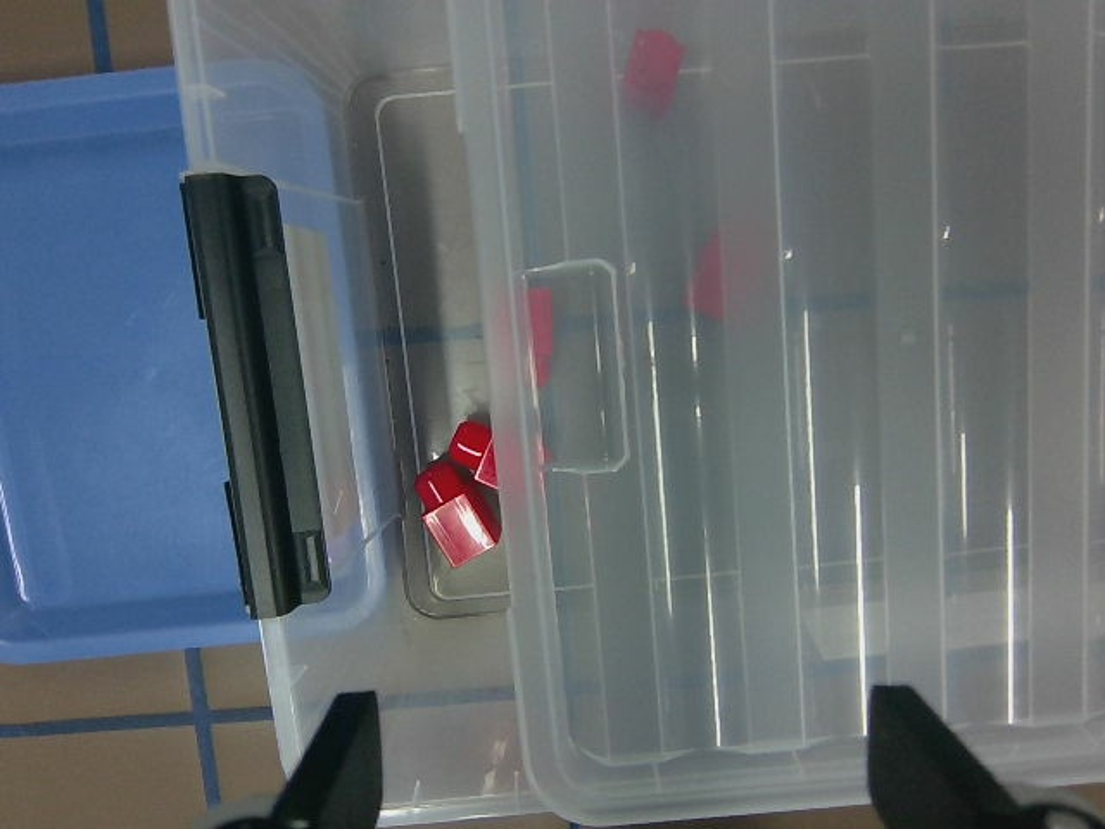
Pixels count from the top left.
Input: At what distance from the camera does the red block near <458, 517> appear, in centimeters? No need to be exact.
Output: Approximately 47 centimeters.
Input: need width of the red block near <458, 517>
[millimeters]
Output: Approximately 35 millimeters.
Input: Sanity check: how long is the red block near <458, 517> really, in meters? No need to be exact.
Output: 0.06 meters.
